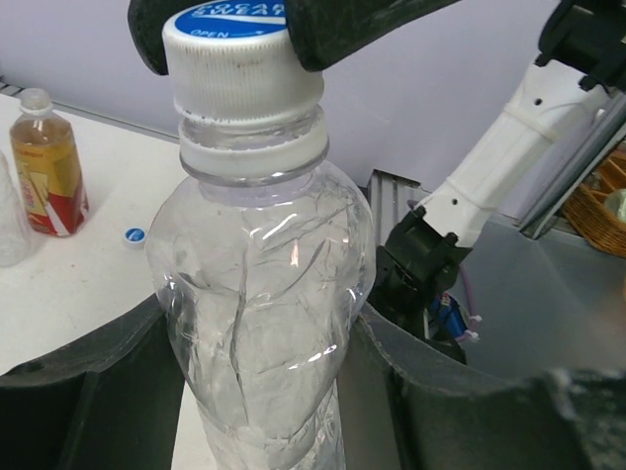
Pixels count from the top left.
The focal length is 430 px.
What's the distance to pixel (6, 359) from the camera position? I need it in inches.

Approximately 15.8 in

Next, the distance between pixel (67, 420) and pixel (427, 97). I need it in inches.

Approximately 29.0 in

How far off is pixel (77, 332) from whoever took this picture? I need it in inches.

Approximately 17.5 in

